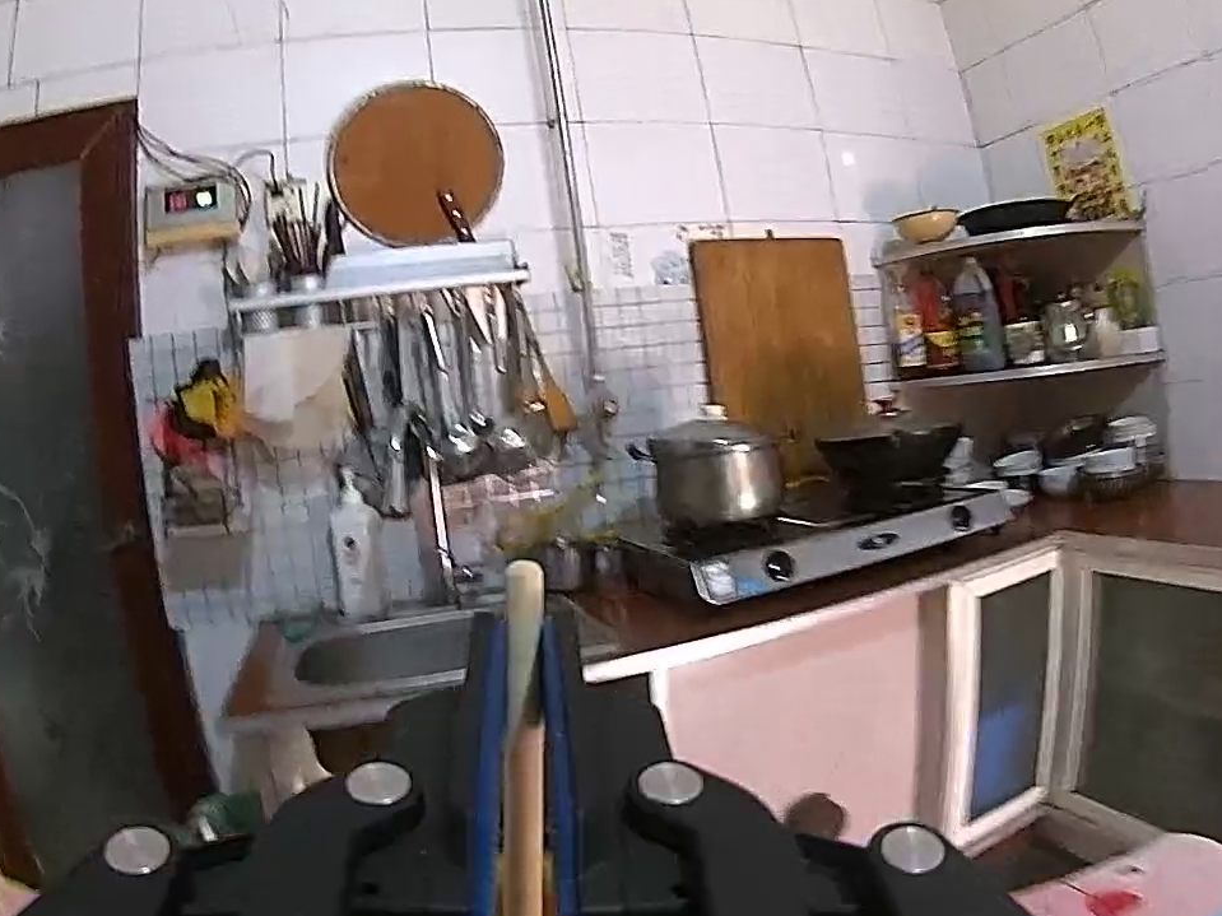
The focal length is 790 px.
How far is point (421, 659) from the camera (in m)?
1.169
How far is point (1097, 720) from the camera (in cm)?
118.4
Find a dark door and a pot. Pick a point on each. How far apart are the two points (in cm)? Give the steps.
Dark door: pixel (32, 483), depth ~ 144.1 cm
Pot: pixel (701, 470), depth ~ 132.7 cm
Gap across the image ~ 134.9 cm
Depth gap = 144.1 - 132.7 = 11.4 cm
Distance = sqrt(gap across the image**2 + depth gap**2) = sqrt(134.9**2 + 11.4**2) = 135.4 cm
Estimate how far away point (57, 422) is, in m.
1.453
